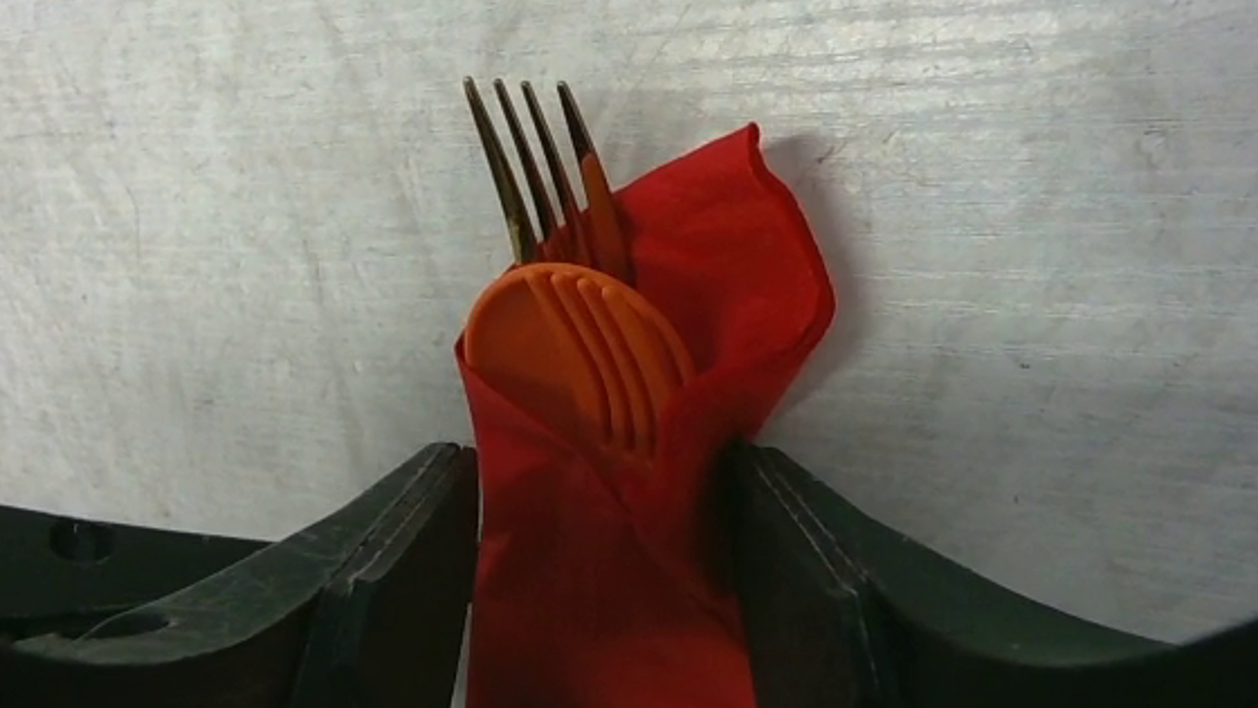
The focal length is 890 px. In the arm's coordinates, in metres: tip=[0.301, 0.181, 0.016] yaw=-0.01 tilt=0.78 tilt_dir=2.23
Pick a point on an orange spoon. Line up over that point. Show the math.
Orange spoon: pixel (547, 347)
Going straight down, the gripper lands at: (586, 452)
Gap right in the picture ~ -0.006 m
Gap up in the picture ~ 0.018 m
Picture right, in the arm's axes = (cos(yaw), sin(yaw)) = (cos(-0.01), sin(-0.01)) = (1.000, -0.010)
Picture up, in the arm's axes = (-sin(yaw), cos(yaw)) = (0.010, 1.000)
Move = gap right * picture right + gap up * picture up = -0.006 * (1.000, -0.010) + 0.018 * (0.010, 1.000) = (-0.006, 0.018) m
New position = tip + move = (0.301, 0.181) + (-0.006, 0.018) = (0.295, 0.199) m
Length of the move = sqrt((-0.006)**2 + 0.018**2) = 0.019 m
Lined up before the move (within 0.02 m)? 0.019 < 0.02, so yes
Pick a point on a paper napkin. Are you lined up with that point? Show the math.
Paper napkin: pixel (609, 684)
Going straight down, the gripper lands at: (586, 452)
Gap right in the picture ~ 0.006 m
Gap up in the picture ~ -0.042 m
Picture right, in the arm's axes = (cos(yaw), sin(yaw)) = (cos(-0.01), sin(-0.01)) = (1.000, -0.010)
Picture up, in the arm's axes = (-sin(yaw), cos(yaw)) = (0.010, 1.000)
Move = gap right * picture right + gap up * picture up = 0.006 * (1.000, -0.010) + (-0.042) * (0.010, 1.000) = (0.006, -0.042) m
New position = tip + move = (0.301, 0.181) + (0.006, -0.042) = (0.307, 0.139) m
Length of the move = sqrt(0.006**2 + (-0.042)**2) = 0.042 m
Lined up (within 0.02 m)? 0.042 >= 0.02, so no
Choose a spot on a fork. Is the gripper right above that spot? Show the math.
Fork: pixel (555, 176)
Going straight down, the gripper lands at: (586, 452)
Gap right in the picture ~ -0.011 m
Gap up in the picture ~ 0.045 m
Picture right, in the arm's axes = (cos(yaw), sin(yaw)) = (cos(-0.01), sin(-0.01)) = (1.000, -0.010)
Picture up, in the arm's axes = (-sin(yaw), cos(yaw)) = (0.010, 1.000)
Move = gap right * picture right + gap up * picture up = -0.011 * (1.000, -0.010) + 0.045 * (0.010, 1.000) = (-0.011, 0.045) m
New position = tip + move = (0.301, 0.181) + (-0.011, 0.045) = (0.290, 0.226) m
Length of the move = sqrt((-0.011)**2 + 0.045**2) = 0.046 m
Lined up (within 0.02 m)? 0.046 >= 0.02, so no
